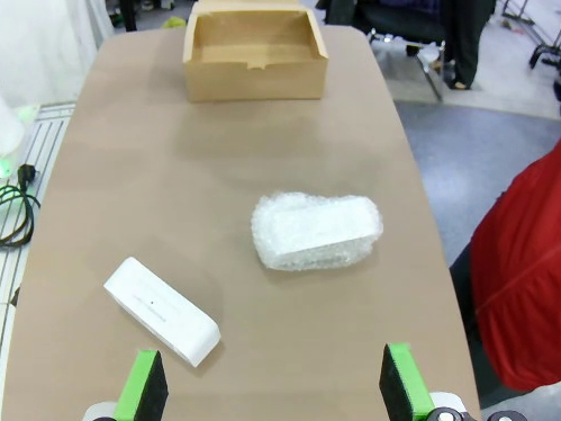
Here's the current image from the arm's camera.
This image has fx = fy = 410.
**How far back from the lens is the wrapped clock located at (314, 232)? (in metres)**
0.464

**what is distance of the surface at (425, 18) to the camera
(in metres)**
1.956

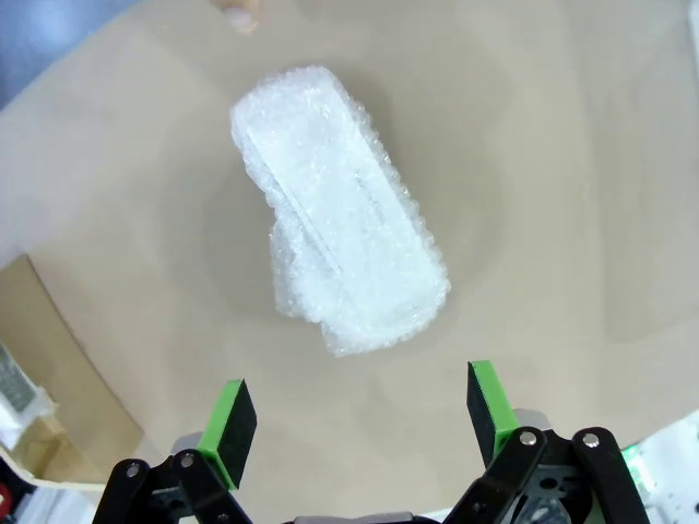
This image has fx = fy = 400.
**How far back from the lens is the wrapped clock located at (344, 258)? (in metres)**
0.196

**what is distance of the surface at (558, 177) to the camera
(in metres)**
0.258

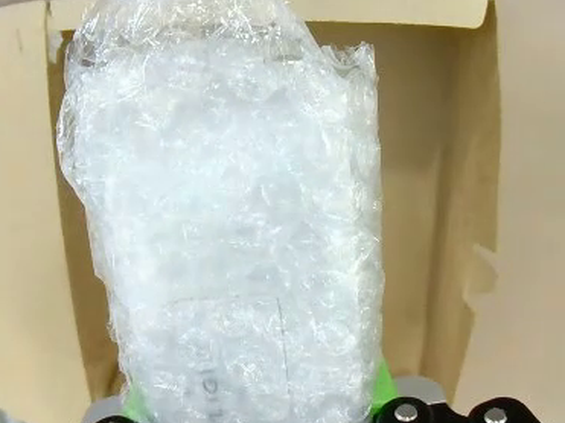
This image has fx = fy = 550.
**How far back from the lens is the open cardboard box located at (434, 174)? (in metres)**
0.300

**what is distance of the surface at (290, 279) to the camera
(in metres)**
0.096

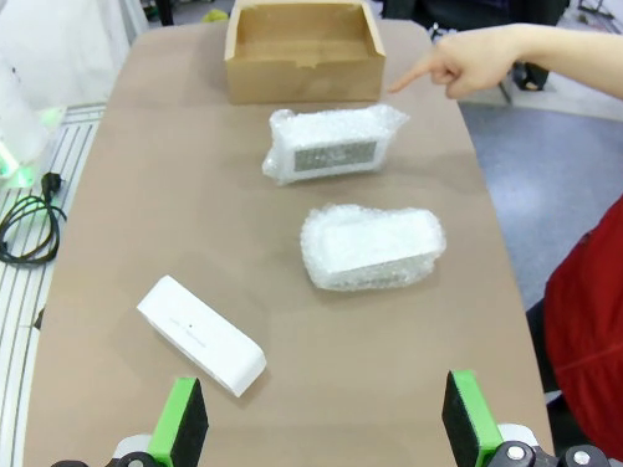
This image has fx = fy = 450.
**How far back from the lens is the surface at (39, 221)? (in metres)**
0.735

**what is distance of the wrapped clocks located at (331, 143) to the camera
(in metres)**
0.562

